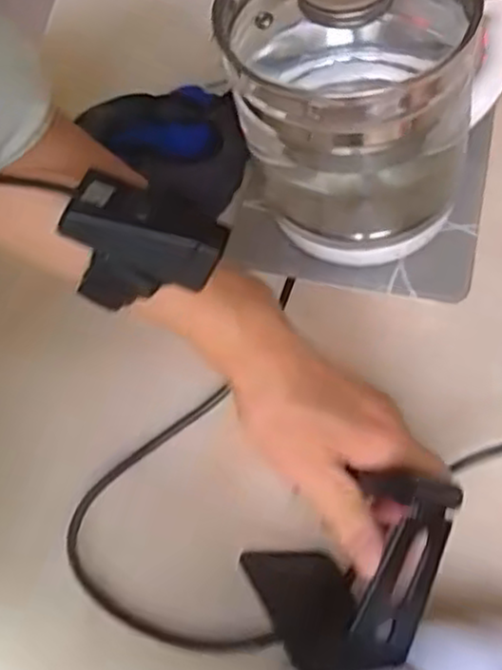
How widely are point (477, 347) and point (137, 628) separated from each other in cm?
26.7

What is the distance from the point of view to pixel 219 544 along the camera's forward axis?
0.477 metres

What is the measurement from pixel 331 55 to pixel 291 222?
12.7cm

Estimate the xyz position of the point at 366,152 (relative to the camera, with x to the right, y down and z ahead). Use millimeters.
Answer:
(66, -104, 386)

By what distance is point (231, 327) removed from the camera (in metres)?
0.378

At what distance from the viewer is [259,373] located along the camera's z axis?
0.378 meters

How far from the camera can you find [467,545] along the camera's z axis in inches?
18.40

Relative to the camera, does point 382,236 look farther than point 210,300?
Yes

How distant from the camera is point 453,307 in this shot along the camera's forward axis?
487mm

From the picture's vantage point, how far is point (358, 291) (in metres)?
0.507

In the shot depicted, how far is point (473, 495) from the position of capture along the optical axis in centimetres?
46.9

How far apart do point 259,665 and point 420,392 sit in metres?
0.183

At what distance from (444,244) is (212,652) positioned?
291 mm

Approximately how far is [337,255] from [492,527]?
205 mm

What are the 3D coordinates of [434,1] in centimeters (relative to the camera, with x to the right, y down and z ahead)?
(12.1, -22.1, 42.7)

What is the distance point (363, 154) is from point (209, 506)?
24.5 centimetres

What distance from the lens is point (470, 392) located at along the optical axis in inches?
18.77

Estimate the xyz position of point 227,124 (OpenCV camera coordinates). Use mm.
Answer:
(-18, -178, 582)

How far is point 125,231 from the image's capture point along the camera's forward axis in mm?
324
